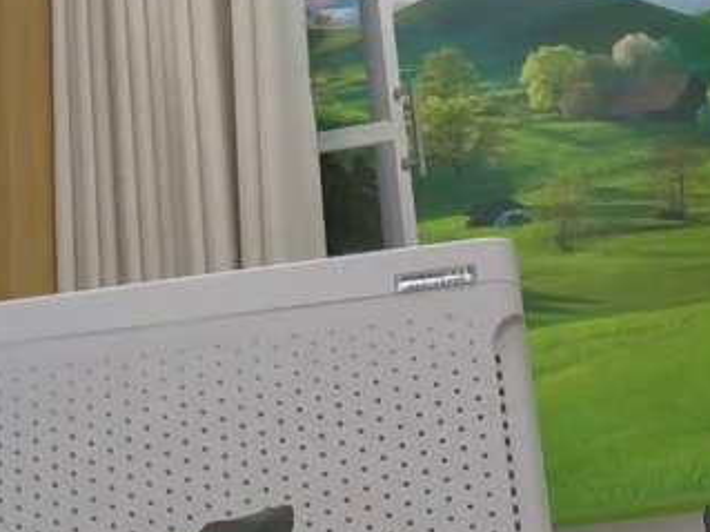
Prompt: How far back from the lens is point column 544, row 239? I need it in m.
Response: 1.27

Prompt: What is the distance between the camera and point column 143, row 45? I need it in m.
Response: 1.31

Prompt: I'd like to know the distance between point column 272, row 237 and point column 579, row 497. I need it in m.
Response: 0.55

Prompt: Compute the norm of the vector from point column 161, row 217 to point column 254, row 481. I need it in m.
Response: 0.57

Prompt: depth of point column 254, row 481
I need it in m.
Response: 0.74

